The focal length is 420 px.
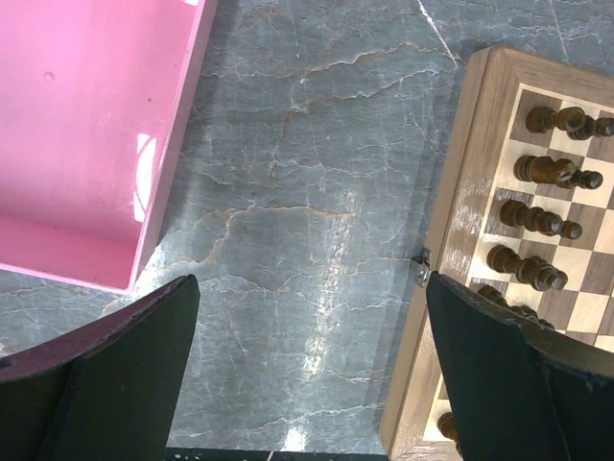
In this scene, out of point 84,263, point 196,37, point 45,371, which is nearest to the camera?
point 45,371

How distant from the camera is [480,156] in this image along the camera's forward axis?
0.834 feet

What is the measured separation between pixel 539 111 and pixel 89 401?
27.4 centimetres

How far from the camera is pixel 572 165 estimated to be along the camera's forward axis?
0.226 meters

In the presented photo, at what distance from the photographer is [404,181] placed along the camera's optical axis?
0.275 m

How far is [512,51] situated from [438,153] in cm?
7.3

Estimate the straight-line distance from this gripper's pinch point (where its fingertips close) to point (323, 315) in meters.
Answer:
0.143

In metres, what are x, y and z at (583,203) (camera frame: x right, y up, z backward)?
(0.189, 0.019, -0.275)

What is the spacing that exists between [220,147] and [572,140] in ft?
0.739

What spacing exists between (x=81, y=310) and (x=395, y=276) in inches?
8.04

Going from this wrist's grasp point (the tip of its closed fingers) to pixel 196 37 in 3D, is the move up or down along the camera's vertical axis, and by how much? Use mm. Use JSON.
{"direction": "up", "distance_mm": 101}

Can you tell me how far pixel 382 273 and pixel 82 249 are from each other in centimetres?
18.4

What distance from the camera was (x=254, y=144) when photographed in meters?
0.252

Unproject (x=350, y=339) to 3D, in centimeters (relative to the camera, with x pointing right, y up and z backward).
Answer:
(3.1, -7.8, -29.4)

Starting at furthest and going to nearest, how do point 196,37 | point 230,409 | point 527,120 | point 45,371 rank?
point 230,409, point 527,120, point 196,37, point 45,371

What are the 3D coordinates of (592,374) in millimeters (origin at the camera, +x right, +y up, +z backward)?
(44, -22, -62)

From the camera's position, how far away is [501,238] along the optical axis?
0.270 metres

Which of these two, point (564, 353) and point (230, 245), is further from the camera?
point (230, 245)

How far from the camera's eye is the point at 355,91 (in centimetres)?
25.7

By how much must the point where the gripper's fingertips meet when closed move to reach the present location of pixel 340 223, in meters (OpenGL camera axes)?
(0.020, 0.024, -0.124)

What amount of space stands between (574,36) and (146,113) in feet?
0.929

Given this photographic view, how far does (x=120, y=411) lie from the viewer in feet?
0.293

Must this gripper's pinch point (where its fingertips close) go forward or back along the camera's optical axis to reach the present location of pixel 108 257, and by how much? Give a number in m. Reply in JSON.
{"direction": "forward", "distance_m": 0.069}

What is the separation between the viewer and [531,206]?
26.9cm

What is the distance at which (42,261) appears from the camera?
0.187 metres

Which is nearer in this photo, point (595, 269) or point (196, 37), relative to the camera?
point (196, 37)
